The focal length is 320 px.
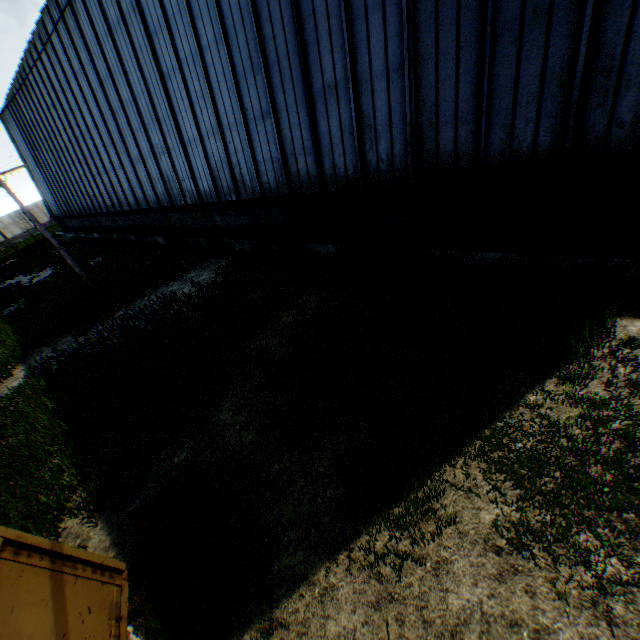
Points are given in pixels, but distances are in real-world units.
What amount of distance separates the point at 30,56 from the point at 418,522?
1222 inches

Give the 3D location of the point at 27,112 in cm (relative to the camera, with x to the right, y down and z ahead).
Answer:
(-2257, -1601, 2469)

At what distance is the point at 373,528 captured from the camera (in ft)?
13.9

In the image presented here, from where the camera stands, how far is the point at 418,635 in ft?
11.2

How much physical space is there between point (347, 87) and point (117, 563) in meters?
9.71

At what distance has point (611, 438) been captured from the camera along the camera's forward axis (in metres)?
4.15

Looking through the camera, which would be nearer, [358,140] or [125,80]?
[358,140]

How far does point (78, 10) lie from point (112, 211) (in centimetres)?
1076

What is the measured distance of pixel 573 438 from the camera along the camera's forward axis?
14.4 ft

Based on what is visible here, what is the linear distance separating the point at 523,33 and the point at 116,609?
32.0 ft

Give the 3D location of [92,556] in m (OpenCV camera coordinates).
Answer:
(-2.39, 2.49, 3.36)

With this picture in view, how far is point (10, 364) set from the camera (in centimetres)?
1233

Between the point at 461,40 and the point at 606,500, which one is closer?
the point at 606,500

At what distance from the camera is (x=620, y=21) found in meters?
4.64

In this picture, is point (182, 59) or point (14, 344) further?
point (14, 344)

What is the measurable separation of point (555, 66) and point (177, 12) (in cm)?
1126

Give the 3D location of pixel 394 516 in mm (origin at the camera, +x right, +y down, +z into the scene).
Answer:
(975, 2571, 4188)

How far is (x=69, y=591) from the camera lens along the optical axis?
3.02m

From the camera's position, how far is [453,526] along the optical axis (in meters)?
4.04

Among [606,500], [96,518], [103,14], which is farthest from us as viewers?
[103,14]

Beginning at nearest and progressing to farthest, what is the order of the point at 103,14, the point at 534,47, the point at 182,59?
1. the point at 534,47
2. the point at 182,59
3. the point at 103,14

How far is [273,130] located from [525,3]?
21.7 feet

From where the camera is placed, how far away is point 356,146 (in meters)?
8.05
